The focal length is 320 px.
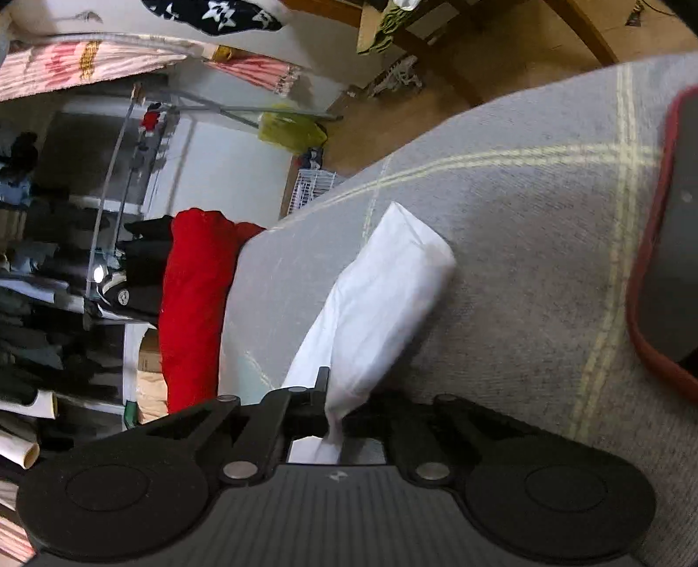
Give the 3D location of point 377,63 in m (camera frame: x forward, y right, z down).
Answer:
(1.134, 0.127, -0.919)

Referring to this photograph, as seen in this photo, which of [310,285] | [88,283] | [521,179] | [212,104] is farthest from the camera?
[212,104]

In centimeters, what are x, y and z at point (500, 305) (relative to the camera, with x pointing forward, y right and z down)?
(9.2, 4.6, 0.6)

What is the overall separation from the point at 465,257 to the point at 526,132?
5.1 centimetres

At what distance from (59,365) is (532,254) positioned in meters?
2.145

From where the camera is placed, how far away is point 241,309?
1.497ft

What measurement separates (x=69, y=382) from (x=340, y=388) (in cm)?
283.6

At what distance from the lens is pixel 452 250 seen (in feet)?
0.363

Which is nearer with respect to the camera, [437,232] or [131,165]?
[437,232]

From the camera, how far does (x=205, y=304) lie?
1.935ft

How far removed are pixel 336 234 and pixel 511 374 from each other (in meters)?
0.155

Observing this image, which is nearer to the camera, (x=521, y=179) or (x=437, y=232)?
(x=521, y=179)

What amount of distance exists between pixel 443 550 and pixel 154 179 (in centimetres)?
249.3

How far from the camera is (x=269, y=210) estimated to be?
2289mm

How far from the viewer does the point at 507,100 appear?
3.99 inches

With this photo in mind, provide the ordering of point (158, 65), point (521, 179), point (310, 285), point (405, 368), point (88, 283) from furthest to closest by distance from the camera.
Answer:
point (88, 283) > point (158, 65) > point (310, 285) > point (405, 368) > point (521, 179)

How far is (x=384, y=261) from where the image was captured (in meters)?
0.121

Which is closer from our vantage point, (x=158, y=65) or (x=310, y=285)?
(x=310, y=285)

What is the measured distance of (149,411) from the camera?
4.941 ft

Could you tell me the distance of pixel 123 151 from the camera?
1.779m

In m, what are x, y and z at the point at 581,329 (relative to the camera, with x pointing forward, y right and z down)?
(0.066, 0.059, 0.011)

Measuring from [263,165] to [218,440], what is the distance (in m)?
2.433

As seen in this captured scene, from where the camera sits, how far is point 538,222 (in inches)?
3.30
